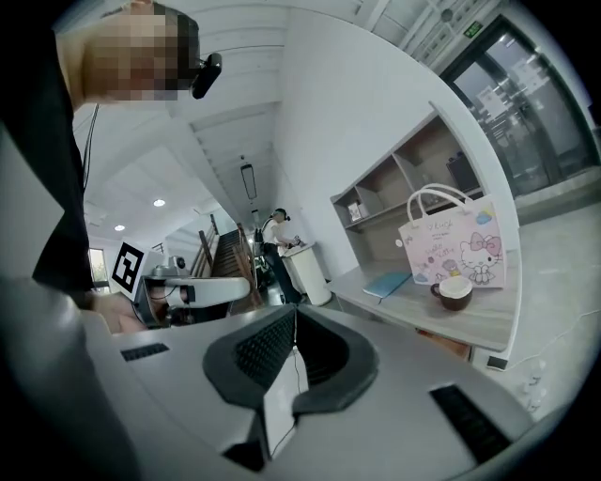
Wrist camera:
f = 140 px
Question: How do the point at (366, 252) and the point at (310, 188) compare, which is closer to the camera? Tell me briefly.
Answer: The point at (366, 252) is nearer the lens.

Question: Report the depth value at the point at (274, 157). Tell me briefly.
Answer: Looks like 8.0 feet.

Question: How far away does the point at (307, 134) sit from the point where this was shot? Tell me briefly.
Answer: Depth: 4.2 feet.

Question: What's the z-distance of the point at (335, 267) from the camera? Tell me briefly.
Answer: Approximately 5.8 feet.

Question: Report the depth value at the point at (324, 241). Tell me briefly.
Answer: That's 6.0 feet.

